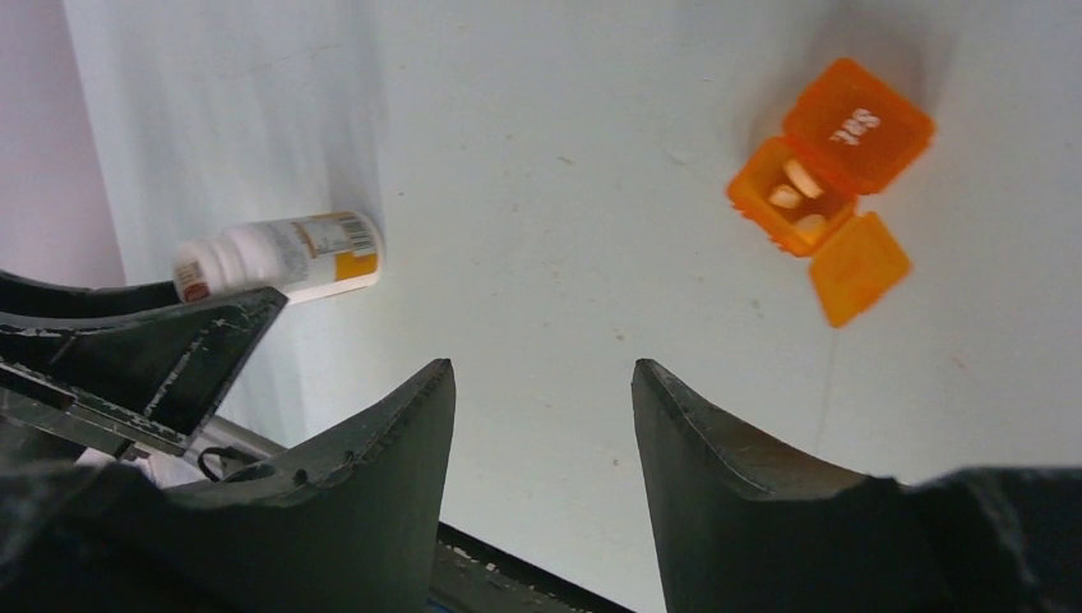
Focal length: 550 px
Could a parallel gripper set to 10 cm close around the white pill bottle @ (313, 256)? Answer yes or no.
yes
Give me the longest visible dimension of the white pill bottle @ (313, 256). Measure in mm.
It measures roughly 112 mm.
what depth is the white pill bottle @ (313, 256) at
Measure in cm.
Looks like 30.2 cm.
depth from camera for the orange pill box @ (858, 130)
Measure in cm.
I'd say 17.3 cm.
